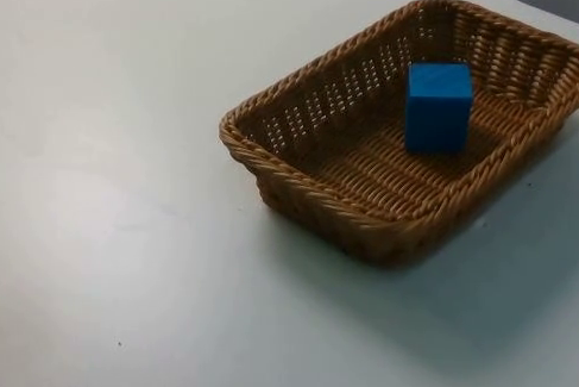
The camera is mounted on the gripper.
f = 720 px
Q1. check: width of the blue cube < 9 cm?
A1. Yes.

Q2. The blue cube — how long is it? Use a full sentence.
A2. The physical length of the blue cube comes to roughly 7.3 cm.

